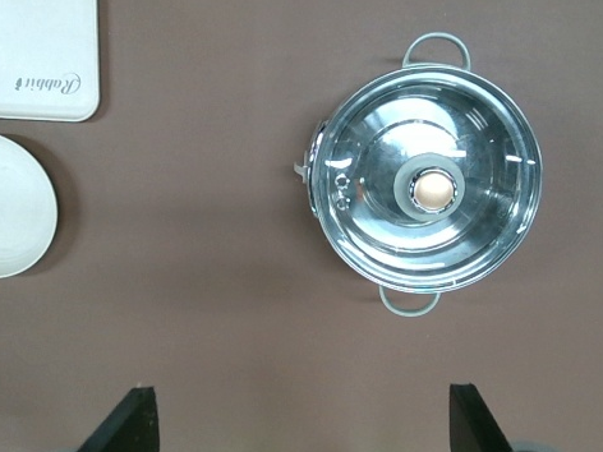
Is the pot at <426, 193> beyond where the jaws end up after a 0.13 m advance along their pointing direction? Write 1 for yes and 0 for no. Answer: 1
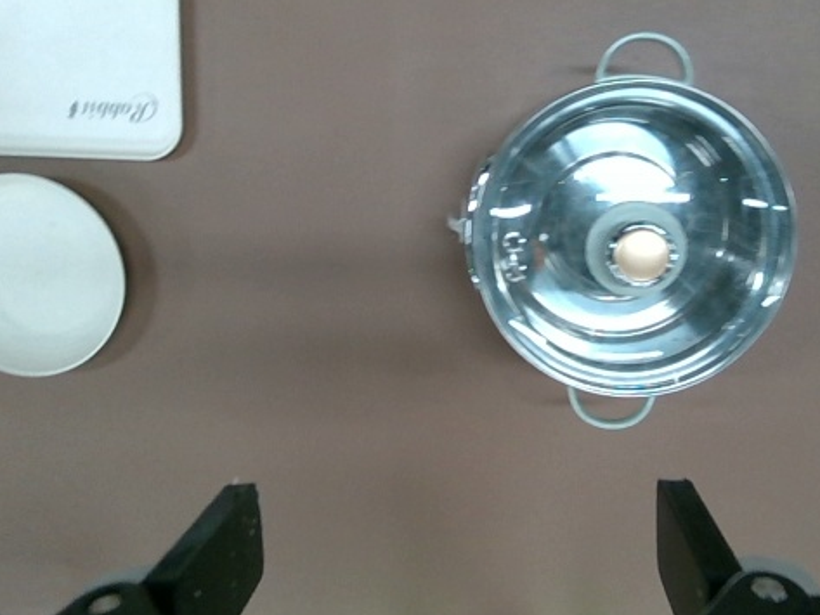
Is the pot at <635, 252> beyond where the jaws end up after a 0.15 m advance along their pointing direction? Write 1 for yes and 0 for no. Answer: 1
